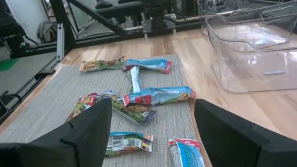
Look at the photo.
the bars at <152, 95> depth along approach from the jaw tips: 20.5 cm
